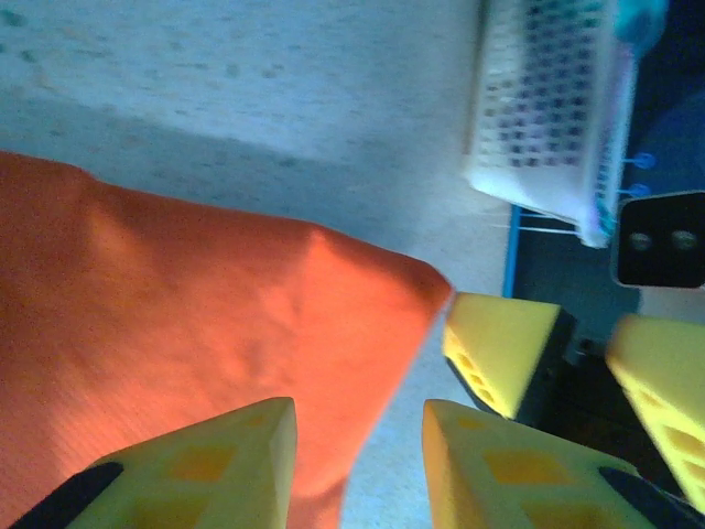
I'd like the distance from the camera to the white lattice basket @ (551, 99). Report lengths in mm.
It's 312 millimeters away.
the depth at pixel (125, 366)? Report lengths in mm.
Somewhere near 133 millimeters.
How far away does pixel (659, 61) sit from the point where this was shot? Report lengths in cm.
48.5 centimeters.
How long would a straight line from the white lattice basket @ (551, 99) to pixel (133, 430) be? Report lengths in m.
That's roughly 0.328 meters.
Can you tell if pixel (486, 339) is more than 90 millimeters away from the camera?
Yes.
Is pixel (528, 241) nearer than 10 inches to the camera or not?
No.
